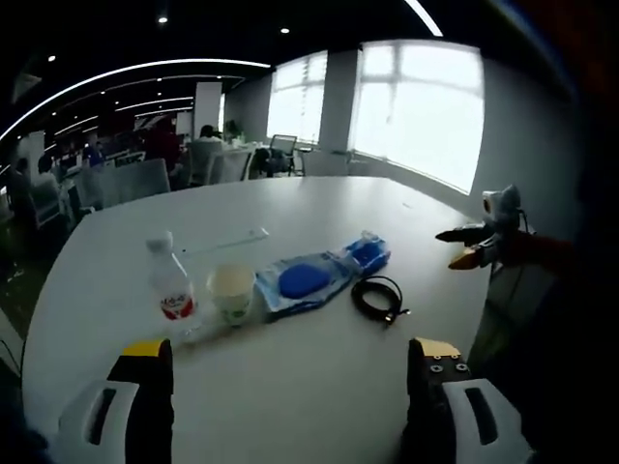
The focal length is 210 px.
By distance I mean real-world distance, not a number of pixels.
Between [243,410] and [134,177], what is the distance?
51.76 inches

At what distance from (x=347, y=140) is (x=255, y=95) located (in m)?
3.319

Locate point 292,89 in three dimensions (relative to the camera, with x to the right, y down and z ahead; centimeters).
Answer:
(-17.0, -322.7, 336.3)

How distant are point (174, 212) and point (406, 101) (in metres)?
2.657

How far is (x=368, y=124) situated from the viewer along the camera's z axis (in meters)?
2.432

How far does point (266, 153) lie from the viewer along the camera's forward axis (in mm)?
2952

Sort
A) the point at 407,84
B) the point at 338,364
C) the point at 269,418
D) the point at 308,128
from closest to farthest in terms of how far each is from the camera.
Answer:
the point at 269,418 → the point at 338,364 → the point at 407,84 → the point at 308,128

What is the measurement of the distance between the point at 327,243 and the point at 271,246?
0.489ft

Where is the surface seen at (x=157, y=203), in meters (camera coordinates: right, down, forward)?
(-0.650, -0.187, 0.751)

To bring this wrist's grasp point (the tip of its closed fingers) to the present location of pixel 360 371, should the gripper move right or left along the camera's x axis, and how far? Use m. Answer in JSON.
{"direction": "right", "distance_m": 0.092}

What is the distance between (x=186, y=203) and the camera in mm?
748

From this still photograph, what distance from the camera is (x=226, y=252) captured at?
48.4 centimetres

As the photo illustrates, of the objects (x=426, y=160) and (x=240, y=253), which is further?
(x=426, y=160)

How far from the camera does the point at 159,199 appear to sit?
0.788 meters

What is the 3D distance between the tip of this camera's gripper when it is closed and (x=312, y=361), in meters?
0.195

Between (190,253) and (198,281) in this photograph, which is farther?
(190,253)

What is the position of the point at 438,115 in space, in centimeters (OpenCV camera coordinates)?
(151.6, -142.4, 153.2)

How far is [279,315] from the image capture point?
1.124 feet

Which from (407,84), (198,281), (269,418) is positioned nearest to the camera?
(269,418)

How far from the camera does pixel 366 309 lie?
355 mm

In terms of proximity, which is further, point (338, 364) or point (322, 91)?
point (322, 91)

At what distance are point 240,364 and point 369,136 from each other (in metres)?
3.023

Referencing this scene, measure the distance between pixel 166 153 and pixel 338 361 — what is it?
2.559 meters

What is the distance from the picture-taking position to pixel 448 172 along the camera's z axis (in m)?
1.705

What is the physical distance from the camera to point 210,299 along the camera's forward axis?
0.357 meters

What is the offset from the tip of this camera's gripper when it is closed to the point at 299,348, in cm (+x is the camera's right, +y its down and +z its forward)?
(0.0, 11.1, 16.7)

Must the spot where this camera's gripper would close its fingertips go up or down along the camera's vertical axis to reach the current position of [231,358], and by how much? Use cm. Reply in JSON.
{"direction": "down", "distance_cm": 12.1}
